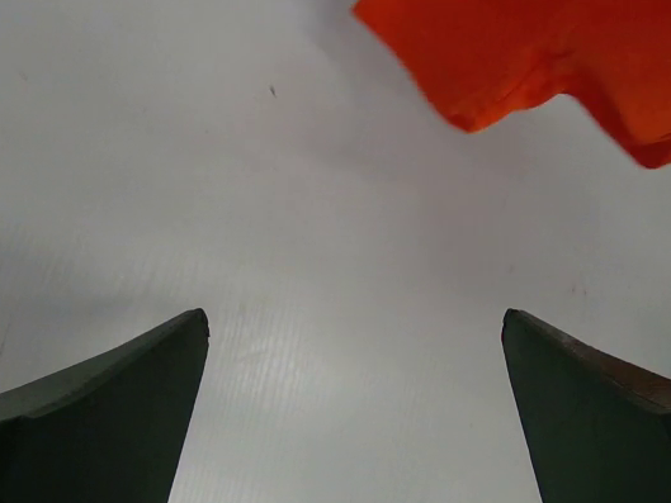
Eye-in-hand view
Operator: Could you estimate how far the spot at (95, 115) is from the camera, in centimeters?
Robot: Around 26 centimeters.
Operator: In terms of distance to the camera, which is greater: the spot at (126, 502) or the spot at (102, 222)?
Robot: The spot at (102, 222).
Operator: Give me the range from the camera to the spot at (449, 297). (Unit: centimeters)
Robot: Around 36 centimeters.
